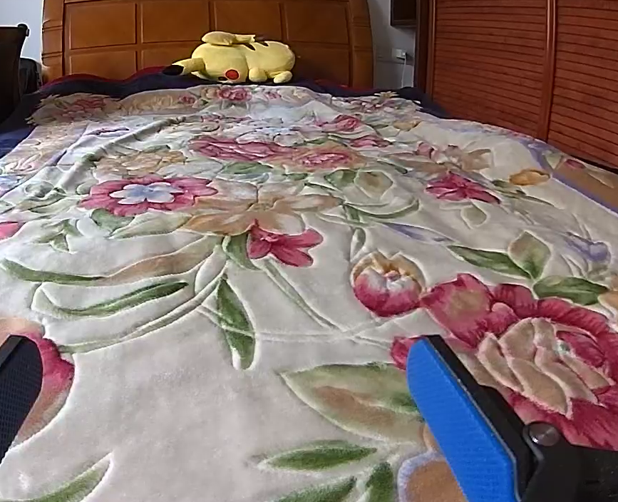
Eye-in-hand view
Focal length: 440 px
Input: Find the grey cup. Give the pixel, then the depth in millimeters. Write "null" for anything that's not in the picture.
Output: null
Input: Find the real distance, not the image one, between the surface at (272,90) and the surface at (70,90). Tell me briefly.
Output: They're about 735 millimeters apart.
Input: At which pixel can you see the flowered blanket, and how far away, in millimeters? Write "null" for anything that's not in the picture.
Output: (198,253), 489 millimeters
